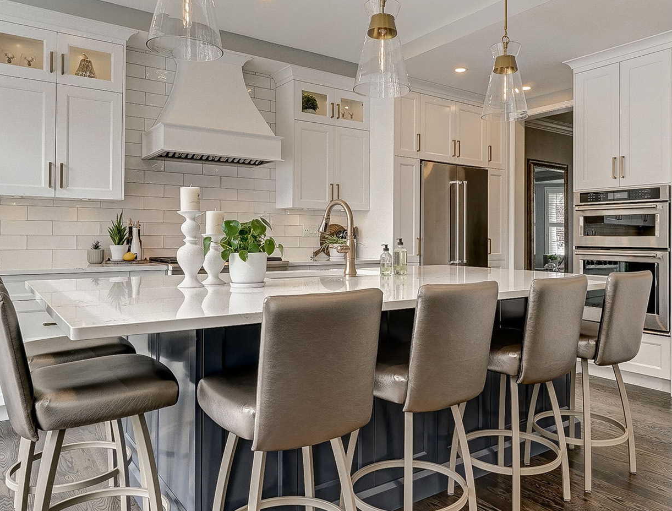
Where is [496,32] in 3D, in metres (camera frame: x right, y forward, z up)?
(1.18, 3.70, 1.63)

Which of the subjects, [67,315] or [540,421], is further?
[540,421]

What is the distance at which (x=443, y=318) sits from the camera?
65.5 inches

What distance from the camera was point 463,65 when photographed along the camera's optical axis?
444 centimetres

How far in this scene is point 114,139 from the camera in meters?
3.93

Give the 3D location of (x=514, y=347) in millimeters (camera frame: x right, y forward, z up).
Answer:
(717, 2051, -365)

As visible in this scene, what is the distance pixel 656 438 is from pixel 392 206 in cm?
278

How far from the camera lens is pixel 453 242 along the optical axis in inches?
199

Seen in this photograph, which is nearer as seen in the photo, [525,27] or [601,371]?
[525,27]

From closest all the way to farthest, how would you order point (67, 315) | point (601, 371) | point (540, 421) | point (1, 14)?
point (67, 315) → point (540, 421) → point (1, 14) → point (601, 371)

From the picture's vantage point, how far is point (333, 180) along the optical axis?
491 cm

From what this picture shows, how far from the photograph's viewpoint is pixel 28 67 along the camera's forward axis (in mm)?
3671

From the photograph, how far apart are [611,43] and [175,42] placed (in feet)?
11.1

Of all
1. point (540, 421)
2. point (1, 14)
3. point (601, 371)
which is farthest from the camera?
point (601, 371)

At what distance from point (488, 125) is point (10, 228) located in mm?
4280

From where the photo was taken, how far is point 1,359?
149 cm

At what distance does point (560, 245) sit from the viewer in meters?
6.53

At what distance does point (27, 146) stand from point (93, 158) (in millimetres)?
387

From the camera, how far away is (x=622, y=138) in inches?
155

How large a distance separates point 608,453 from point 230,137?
333cm

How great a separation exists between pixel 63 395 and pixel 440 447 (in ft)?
5.07

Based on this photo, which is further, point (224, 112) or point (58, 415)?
point (224, 112)

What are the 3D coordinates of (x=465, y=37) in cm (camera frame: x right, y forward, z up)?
(98, 382, 164)
